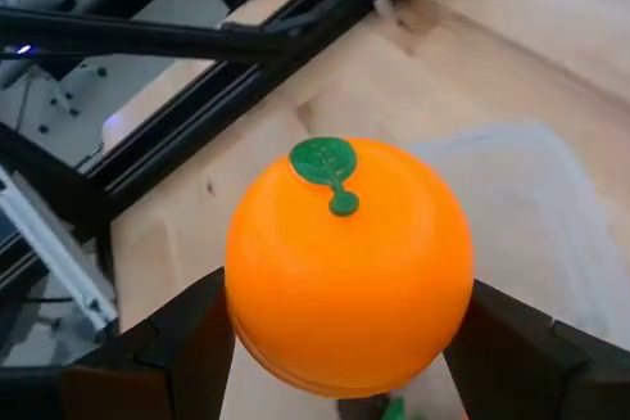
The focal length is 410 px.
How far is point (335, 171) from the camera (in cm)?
8.2
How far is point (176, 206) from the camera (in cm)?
35.3
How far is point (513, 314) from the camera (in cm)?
7.7
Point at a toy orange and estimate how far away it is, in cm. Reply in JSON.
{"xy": [349, 262], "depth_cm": 7.5}
